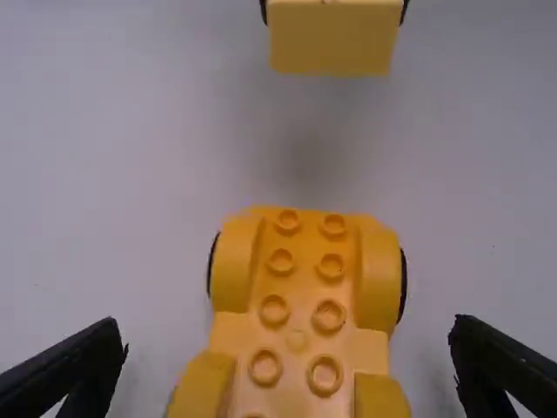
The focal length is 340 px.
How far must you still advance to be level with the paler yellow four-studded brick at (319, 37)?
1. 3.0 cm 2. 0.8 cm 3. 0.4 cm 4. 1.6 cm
1

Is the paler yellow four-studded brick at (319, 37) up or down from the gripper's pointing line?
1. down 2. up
2

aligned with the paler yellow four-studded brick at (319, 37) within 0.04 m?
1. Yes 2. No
2

